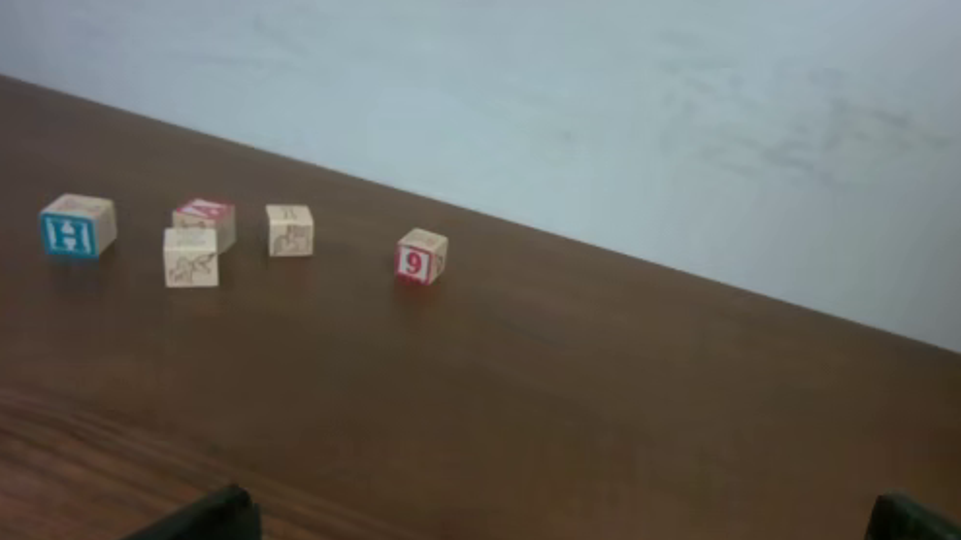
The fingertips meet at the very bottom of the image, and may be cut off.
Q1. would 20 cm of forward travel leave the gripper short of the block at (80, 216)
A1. yes

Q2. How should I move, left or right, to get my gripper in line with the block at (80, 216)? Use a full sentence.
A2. Horizontally, the block at (80, 216) is offset from the gripper to the left.

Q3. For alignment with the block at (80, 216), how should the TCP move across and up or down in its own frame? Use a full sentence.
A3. Aligning the claw with the block at (80, 216) in the tool frame takes 31.4 cm to the left and 5.3 cm down.

